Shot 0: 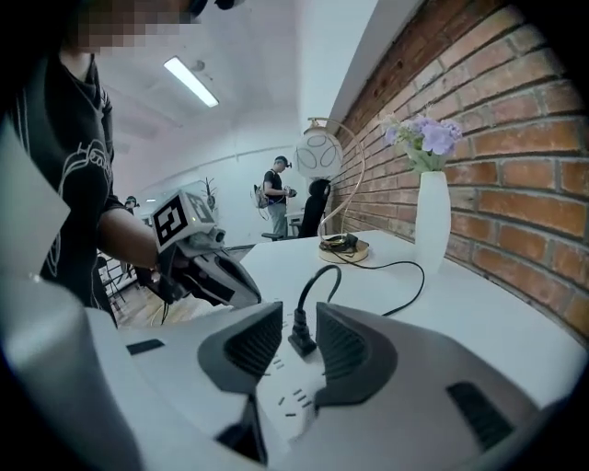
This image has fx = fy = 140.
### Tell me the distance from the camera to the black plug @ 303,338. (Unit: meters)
0.111

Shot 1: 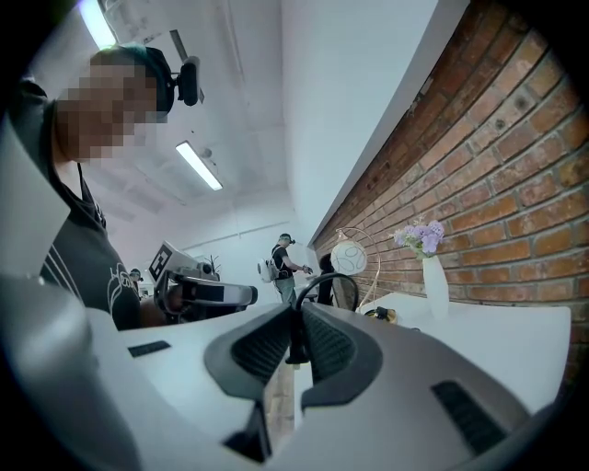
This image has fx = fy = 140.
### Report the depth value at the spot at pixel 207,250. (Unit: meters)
3.091

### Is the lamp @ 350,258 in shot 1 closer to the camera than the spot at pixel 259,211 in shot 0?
yes

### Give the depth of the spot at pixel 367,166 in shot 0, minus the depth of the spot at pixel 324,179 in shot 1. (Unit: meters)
-0.377

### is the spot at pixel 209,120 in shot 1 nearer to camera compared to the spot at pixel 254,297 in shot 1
no

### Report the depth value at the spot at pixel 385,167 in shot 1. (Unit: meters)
0.572

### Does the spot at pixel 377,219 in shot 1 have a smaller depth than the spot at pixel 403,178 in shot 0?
no

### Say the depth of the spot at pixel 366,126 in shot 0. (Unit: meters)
0.562

